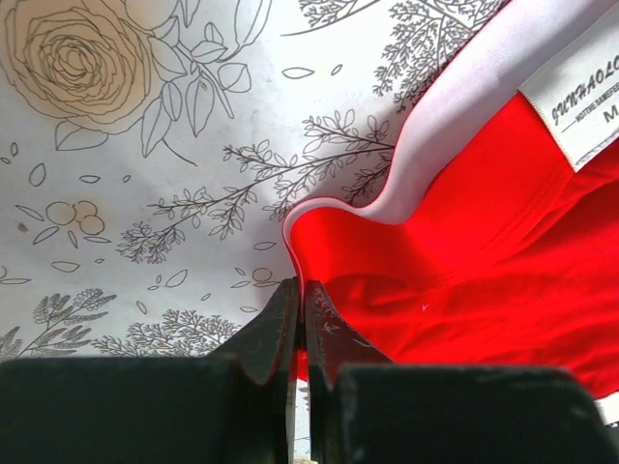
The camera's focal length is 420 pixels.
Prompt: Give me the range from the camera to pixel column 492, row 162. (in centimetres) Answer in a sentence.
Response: I'd say 13.2 cm.

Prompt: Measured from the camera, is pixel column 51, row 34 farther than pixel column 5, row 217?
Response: no

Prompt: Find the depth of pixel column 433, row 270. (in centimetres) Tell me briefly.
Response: Roughly 15.4 cm.

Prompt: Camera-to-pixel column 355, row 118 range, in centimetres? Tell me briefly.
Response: Around 13.0 cm.

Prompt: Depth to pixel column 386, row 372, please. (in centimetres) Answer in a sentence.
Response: It's roughly 3.3 cm from the lens.

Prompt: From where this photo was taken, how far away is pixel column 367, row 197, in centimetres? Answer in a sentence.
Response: Its depth is about 14.8 cm.

